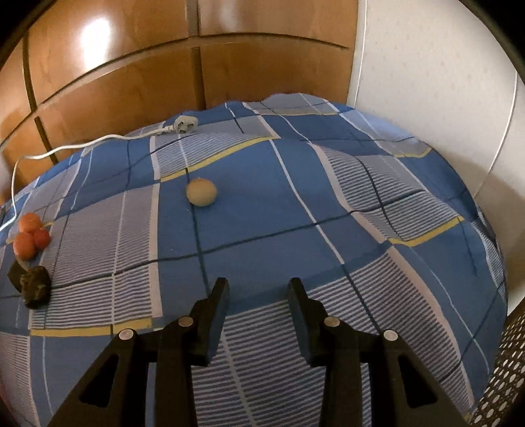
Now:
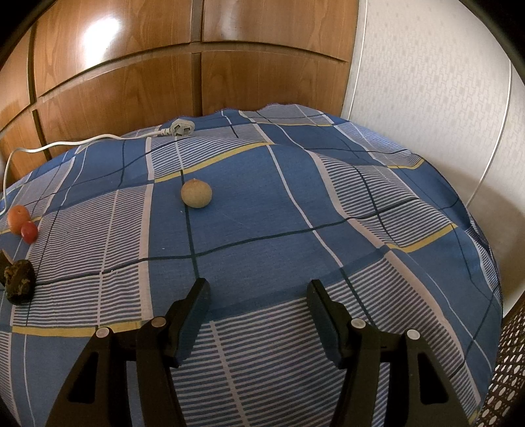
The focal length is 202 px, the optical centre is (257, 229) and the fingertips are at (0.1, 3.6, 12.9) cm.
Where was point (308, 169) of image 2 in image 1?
[311, 163]
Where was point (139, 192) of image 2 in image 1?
[146, 192]
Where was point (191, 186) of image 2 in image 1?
[196, 184]
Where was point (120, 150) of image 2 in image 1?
[125, 151]
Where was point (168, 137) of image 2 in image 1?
[172, 135]
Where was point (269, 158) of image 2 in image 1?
[272, 152]
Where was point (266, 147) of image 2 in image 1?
[269, 141]
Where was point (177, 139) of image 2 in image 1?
[180, 137]
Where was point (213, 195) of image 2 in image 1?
[218, 193]
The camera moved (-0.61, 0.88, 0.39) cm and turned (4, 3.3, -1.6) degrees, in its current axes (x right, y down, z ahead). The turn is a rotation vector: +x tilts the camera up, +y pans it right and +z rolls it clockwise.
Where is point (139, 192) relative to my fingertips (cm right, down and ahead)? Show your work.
Match in image 1: (146, 192)
Lens distortion: significant, but it mostly cancels in the depth
Corrected for the turn = (146, 192) rotated by (-4, -3.3, 1.6) degrees = (133, 202)
Shift in y = 202 − 192 = 10 px
Pixels from centre = 202 − 229 = -27 px
Depth = (focal length × move down − pixels from centre × move ahead) ÷ shift = (202 × 0.88 − (-27) × 0.39) ÷ 10 = (177.76 − (-10.53)) ÷ 10 = 188.29 ÷ 10 = 18.8 cm
Right of the camera ≈ -12.7 cm
Down from the camera ≈ -4.0 cm
Offset = (right, down, depth) − fingertips = (-12.7, -4.0, 18.8) − (0.1, 3.6, 12.9) = (-12.8, -7.6, 5.9) cm
Would closing now pinch that exact spot? no
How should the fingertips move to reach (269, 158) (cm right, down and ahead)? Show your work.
Match in image 1: (272, 152)
Lens distortion: small
Corrected for the turn = (272, 152) rotated by (-4, -3.3, 1.6) degrees = (262, 168)
Shift in y = 168 − 158 = 10 px
Pixels from centre = 168 − 229 = -61 px
Depth = (focal length × move down − pixels from centre × move ahead) ÷ shift = (202 × 0.88 − (-61) × 0.39) ÷ 10 = (177.76 − (-23.79)) ÷ 10 = 201.55 ÷ 10 = 20.2 cm
Right of the camera ≈ 1.2 cm
Down from the camera ≈ -7.4 cm
Offset = (right, down, depth) − fingertips = (1.2, -7.4, 20.2) − (0.1, 3.6, 12.9) = (1.1, -11.0, 7.3) cm
Would closing now pinch that exact spot? no
